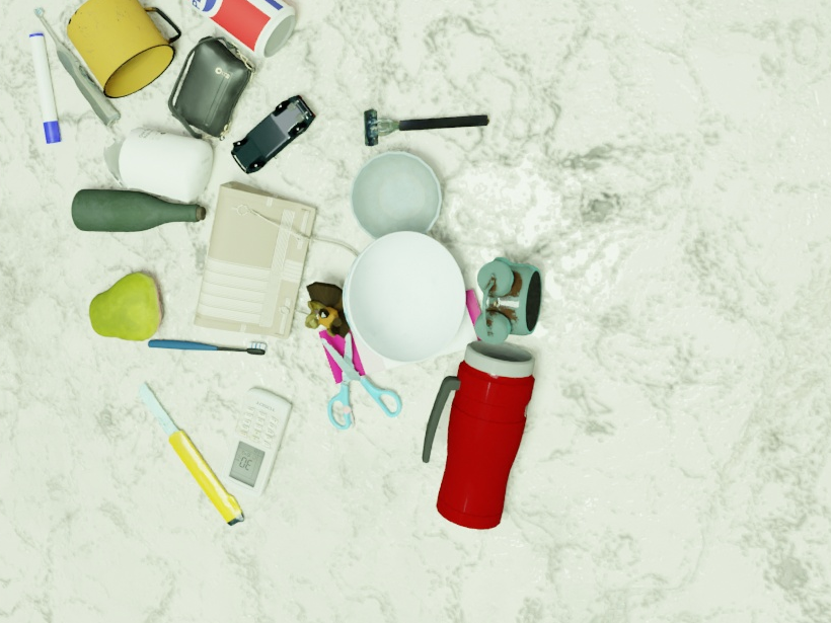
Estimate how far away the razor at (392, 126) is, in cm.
105.4
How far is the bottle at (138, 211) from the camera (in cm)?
117.6
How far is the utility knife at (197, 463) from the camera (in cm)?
122.2
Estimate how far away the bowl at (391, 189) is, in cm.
106.7
